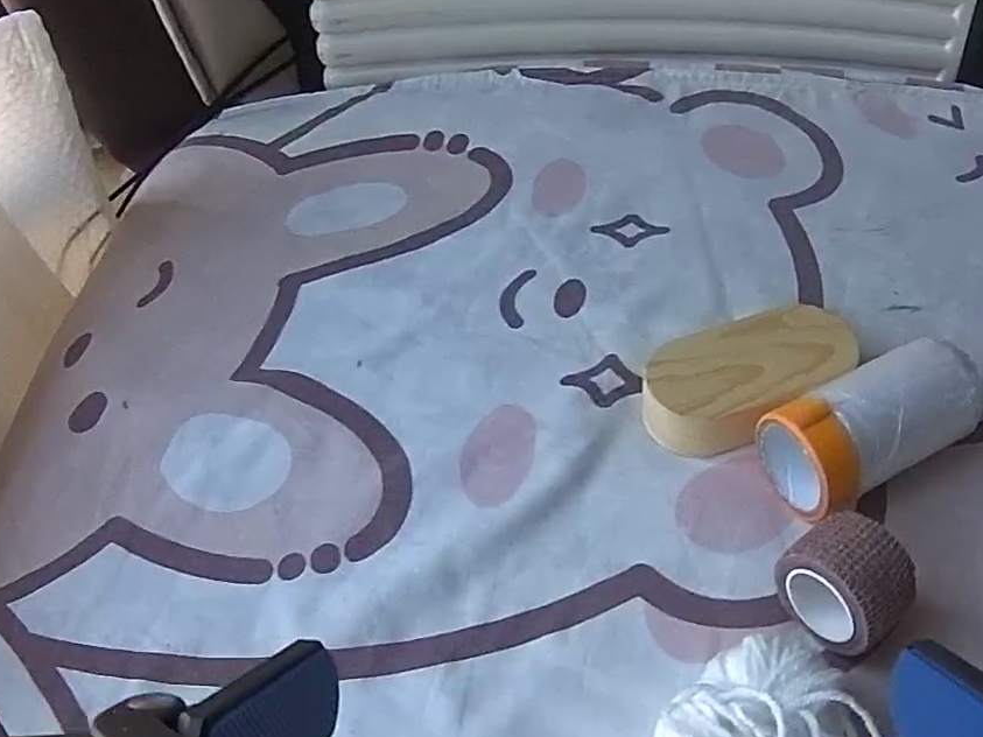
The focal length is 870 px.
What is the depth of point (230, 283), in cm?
41.1
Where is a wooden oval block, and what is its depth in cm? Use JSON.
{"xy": [720, 378], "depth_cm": 33.6}
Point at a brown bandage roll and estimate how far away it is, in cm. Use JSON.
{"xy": [842, 577], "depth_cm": 26.2}
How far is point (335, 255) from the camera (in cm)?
41.8
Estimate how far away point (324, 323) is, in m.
0.39
